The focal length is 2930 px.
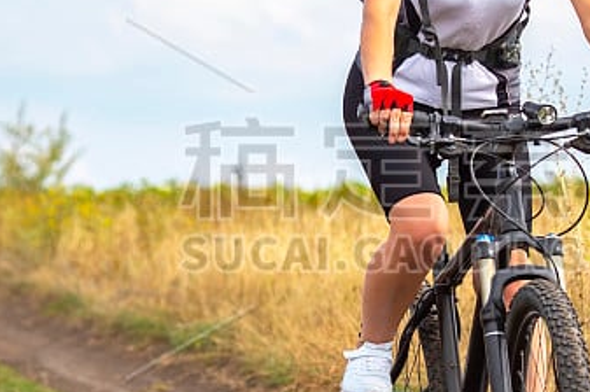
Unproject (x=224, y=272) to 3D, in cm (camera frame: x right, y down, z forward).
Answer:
(-60, 66, 2530)

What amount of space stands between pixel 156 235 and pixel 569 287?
16.5m

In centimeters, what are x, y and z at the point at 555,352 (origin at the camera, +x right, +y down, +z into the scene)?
(69, 42, 777)

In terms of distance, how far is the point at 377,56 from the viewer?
873 centimetres

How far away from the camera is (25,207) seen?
3970 cm

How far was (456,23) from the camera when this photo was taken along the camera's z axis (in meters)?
9.20

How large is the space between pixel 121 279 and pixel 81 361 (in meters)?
5.17

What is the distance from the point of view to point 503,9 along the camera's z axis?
361 inches

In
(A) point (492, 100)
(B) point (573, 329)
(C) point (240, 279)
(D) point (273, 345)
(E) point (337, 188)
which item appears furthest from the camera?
(E) point (337, 188)

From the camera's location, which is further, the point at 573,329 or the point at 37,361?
the point at 37,361

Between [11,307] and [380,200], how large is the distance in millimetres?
22679

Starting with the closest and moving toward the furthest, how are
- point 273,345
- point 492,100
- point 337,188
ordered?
point 492,100 → point 273,345 → point 337,188

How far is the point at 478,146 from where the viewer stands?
840 cm

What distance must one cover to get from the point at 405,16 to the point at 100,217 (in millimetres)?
26175

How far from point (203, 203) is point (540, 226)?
1981cm

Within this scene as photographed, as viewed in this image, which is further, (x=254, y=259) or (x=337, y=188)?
(x=337, y=188)

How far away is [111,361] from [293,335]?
4529 mm

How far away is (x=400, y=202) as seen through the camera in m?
9.01

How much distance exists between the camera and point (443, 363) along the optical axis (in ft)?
30.9

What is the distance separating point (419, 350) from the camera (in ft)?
32.8

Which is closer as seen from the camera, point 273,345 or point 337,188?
point 273,345

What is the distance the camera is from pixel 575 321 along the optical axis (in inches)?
310

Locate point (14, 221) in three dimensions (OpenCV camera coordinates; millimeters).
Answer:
(-3619, 328, 38165)
